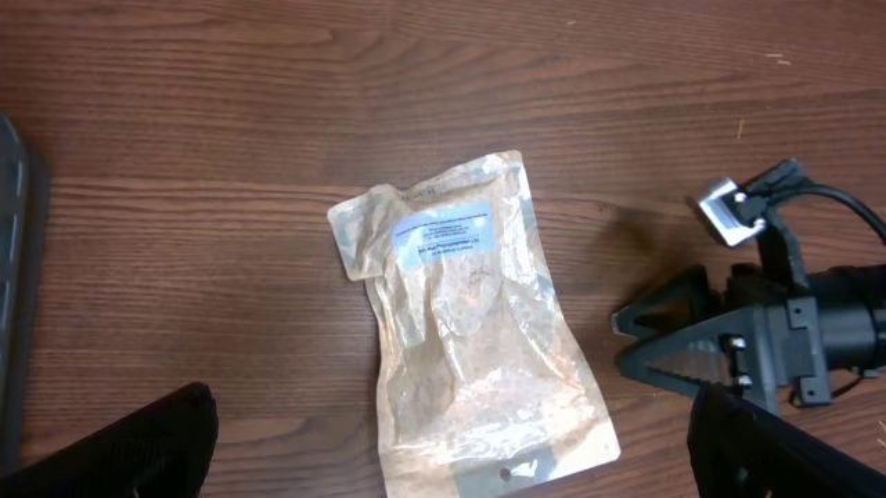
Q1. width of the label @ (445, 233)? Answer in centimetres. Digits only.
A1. 3.2

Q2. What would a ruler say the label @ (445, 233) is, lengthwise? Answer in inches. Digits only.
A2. 2.8

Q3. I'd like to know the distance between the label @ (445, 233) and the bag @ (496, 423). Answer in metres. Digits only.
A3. 0.132

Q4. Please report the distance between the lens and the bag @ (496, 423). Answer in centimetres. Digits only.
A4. 29.7

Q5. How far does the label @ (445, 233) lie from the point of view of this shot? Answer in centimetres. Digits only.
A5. 30.6

